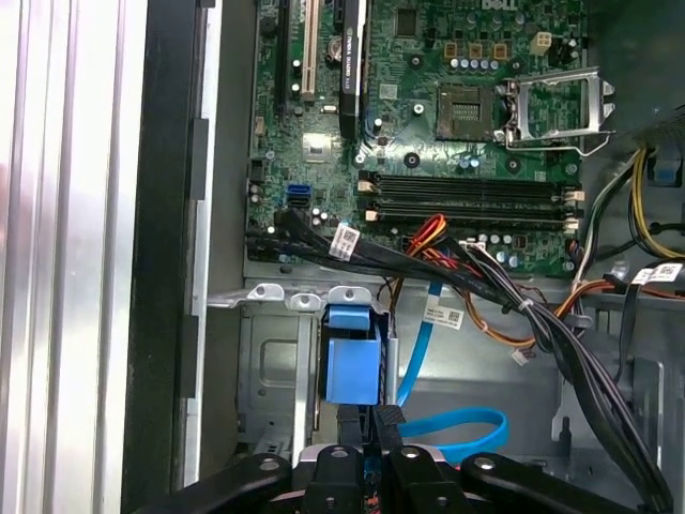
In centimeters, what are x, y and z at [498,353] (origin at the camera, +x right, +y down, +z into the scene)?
(12.2, 7.1, 32.7)

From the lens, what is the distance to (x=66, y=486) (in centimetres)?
33.4

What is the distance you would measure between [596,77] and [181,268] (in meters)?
0.30

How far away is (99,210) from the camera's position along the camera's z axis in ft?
1.11

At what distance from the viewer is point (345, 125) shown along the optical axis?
0.872 ft

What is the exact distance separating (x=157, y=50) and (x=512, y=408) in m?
0.33

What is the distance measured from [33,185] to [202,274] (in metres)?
0.27

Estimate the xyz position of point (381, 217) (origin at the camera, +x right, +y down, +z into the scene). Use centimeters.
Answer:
(2.9, -3.0, 29.5)

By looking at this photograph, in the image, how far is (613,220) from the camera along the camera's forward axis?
0.32m

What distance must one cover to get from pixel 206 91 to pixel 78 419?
0.30 metres

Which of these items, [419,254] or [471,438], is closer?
[419,254]

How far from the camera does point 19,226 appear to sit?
339mm

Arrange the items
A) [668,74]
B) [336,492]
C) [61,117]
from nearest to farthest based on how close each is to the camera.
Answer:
1. [336,492]
2. [668,74]
3. [61,117]

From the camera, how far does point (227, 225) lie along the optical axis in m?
0.27

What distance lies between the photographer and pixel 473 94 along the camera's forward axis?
31.5 centimetres

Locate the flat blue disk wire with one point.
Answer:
(486,414)

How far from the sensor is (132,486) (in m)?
0.16

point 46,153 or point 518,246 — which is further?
point 46,153
